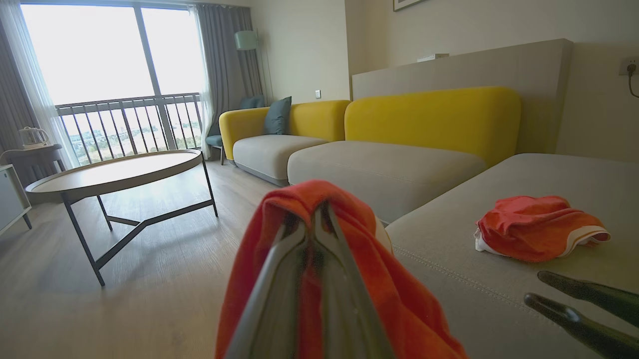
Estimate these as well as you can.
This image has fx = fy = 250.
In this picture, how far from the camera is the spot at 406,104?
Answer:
148.8 centimeters
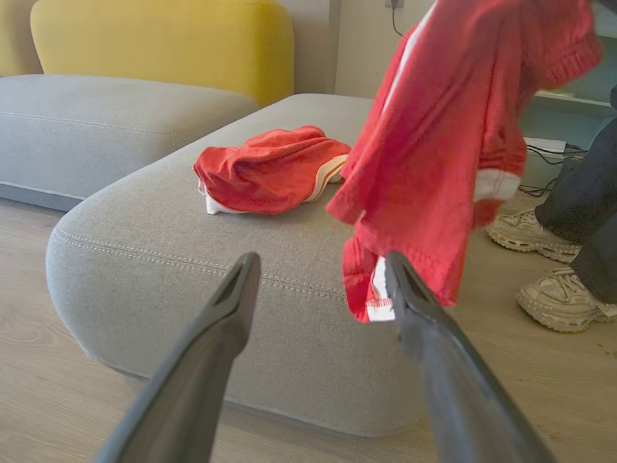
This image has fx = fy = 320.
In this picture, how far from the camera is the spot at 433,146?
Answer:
17.7 centimeters
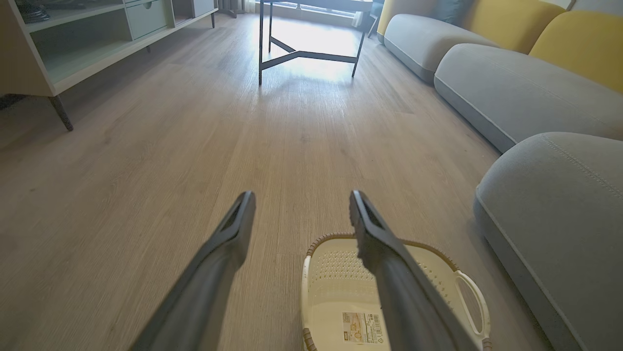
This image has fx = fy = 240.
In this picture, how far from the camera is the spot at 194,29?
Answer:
210.8 centimeters
